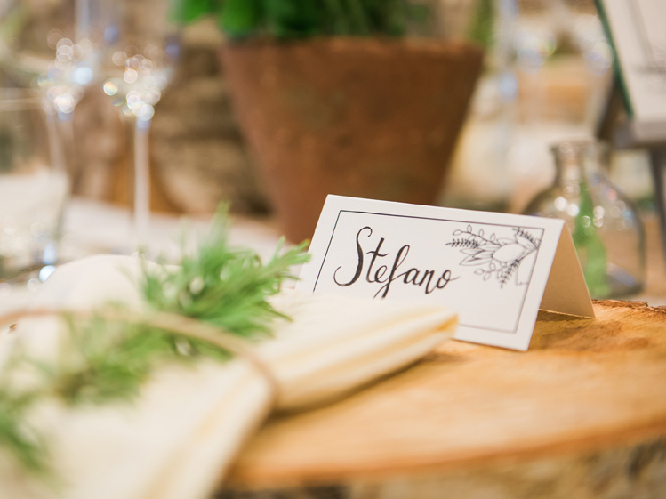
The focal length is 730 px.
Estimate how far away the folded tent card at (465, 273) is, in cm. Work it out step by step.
Opposite edges: (301, 269), (590, 299)
Actual span ≈ 14.0 cm
Span in pixels = sqrt((590 - 301)^2 + (299 - 269)^2) = 291 px
Depth = focal length * actual span / span in pixels = 730 * 14.0 / 291 = 35.1 cm
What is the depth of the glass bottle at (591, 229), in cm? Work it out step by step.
Opposite edges: (555, 143), (633, 294)
Actual span ≈ 12.7 cm
Span in pixels = sqrt((633 - 555)^2 + (294 - 143)^2) = 170 px
Depth = focal length * actual span / span in pixels = 730 * 12.7 / 170 = 54.5 cm
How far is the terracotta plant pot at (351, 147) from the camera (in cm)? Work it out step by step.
Opposite edges: (220, 57), (483, 57)
Actual span ≈ 23.7 cm
Span in pixels = 483 - 220 = 263 px
Depth = focal length * actual span / span in pixels = 730 * 23.7 / 263 = 65.8 cm
